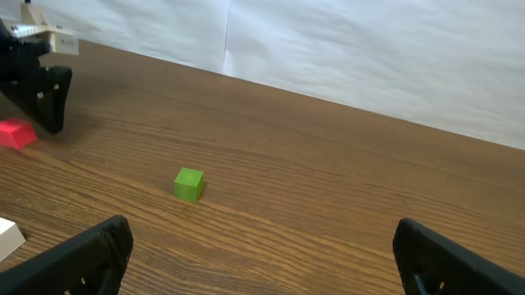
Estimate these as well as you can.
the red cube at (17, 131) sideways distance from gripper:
left 31cm
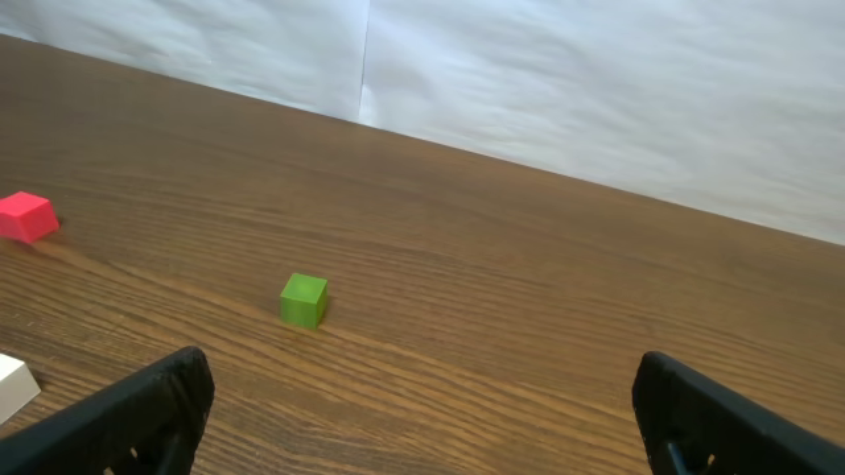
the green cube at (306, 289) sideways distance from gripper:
left 9cm
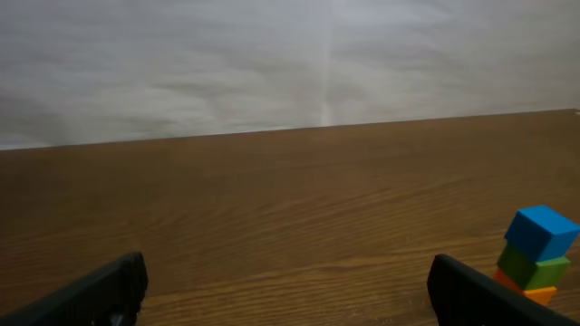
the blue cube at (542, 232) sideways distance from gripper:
right 18cm
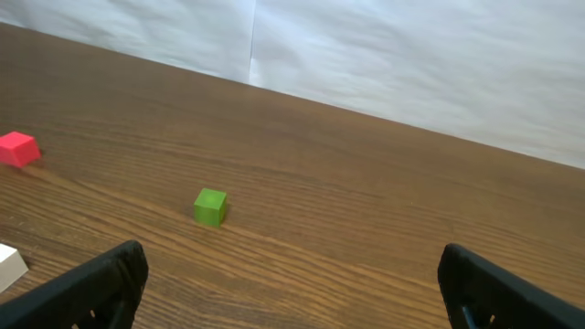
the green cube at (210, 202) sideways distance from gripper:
left 9cm
